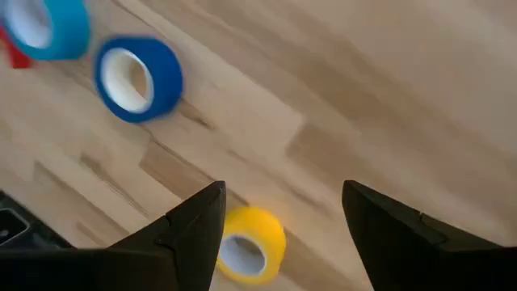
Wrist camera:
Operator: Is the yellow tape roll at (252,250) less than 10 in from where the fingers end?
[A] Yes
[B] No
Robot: A
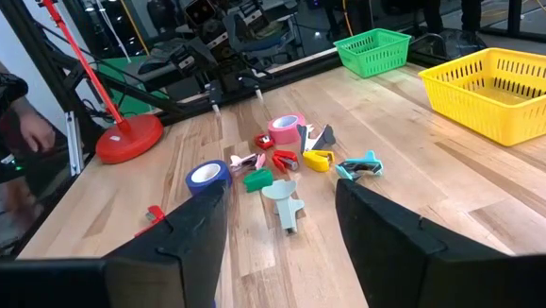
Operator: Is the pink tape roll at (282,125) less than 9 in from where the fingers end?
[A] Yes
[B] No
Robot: B
